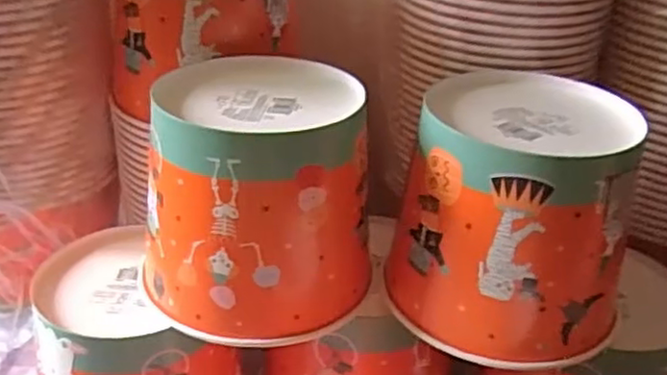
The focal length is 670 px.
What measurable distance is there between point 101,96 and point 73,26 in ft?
0.209

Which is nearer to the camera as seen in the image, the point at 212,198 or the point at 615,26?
the point at 212,198

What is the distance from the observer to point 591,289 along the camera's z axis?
0.395 meters

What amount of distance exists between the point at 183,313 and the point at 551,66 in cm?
31.1

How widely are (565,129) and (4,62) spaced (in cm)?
38.3

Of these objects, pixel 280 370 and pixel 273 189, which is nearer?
pixel 273 189

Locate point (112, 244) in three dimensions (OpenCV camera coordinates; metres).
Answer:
(-0.168, 0.044, 0.510)

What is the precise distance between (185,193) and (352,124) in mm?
106

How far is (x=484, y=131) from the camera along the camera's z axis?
1.314 feet

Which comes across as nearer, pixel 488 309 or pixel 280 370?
pixel 488 309

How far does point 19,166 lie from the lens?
1.651ft

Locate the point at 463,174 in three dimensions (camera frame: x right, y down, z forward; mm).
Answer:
(74, -7, 378)

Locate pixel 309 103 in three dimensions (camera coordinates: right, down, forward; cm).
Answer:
(-1.5, -5.3, 42.4)

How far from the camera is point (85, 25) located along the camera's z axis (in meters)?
0.518

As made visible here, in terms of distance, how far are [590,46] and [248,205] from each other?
0.297 meters

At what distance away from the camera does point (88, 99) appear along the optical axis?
0.541 meters

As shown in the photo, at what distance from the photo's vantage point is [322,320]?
1.383ft

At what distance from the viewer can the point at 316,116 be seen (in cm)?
40.9

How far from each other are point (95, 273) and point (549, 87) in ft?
1.137

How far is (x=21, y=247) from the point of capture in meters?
0.564

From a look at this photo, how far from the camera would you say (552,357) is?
40.9cm
